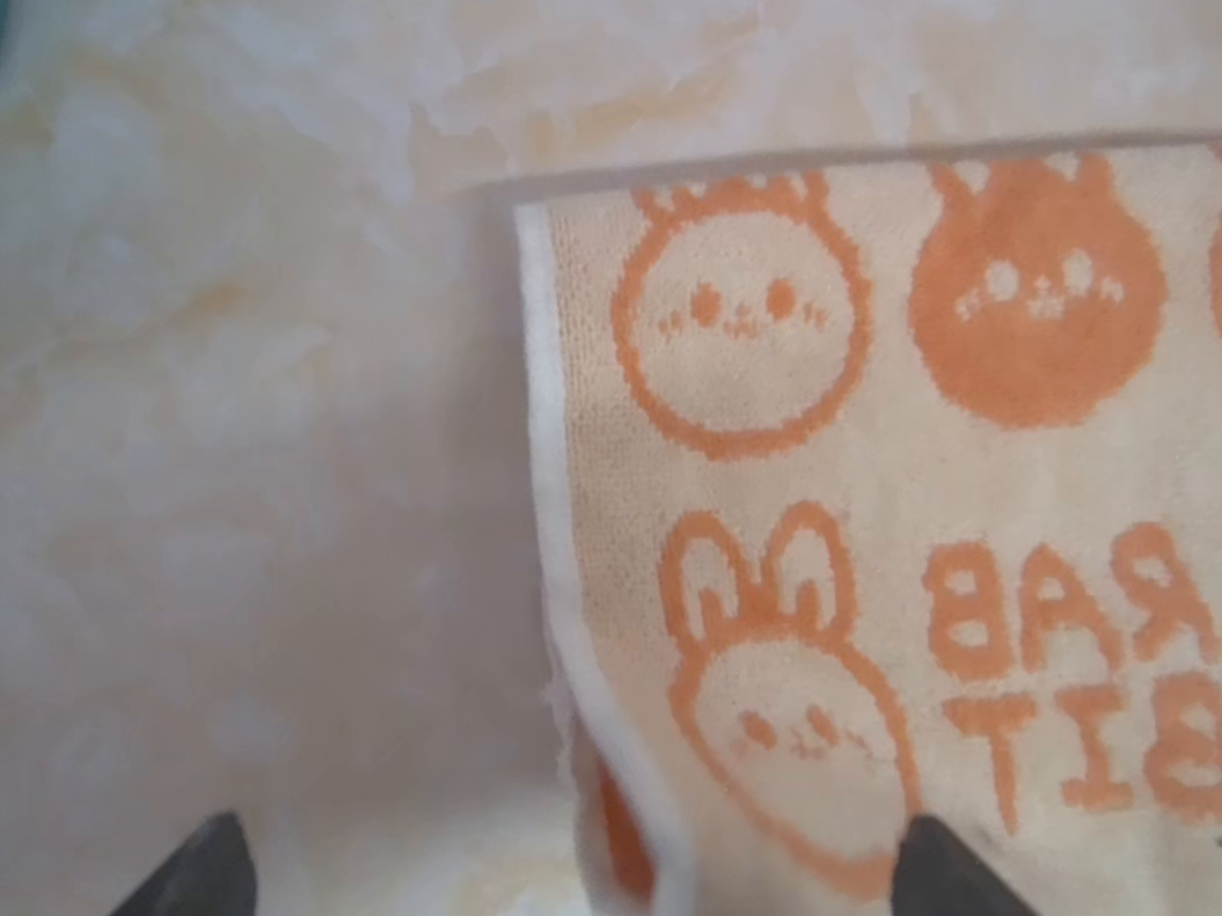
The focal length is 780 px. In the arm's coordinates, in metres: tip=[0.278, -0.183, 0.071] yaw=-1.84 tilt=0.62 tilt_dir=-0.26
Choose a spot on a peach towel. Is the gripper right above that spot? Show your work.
Peach towel: pixel (1129, 508)
Where the gripper would land: (563, 735)
Gap right in the picture ~ 0.112 m
Gap up in the picture ~ 0.042 m
Picture right, in the arm's axes = (cos(yaw), sin(yaw)) = (cos(-1.84), sin(-1.84)) = (-0.266, -0.964)
Picture up, in the arm's axes = (-sin(yaw), cos(yaw)) = (0.964, -0.266)
Move = gap right * picture right + gap up * picture up = 0.112 * (-0.266, -0.964) + 0.042 * (0.964, -0.266) = (0.011, -0.119) m
New position = tip + move = (0.278, -0.183) + (0.011, -0.119) = (0.289, -0.302) m
Length of the move = sqrt(0.011**2 + (-0.119)**2) = 0.120 m
Lined up (within 0.02 m)? 0.120 >= 0.02, so no
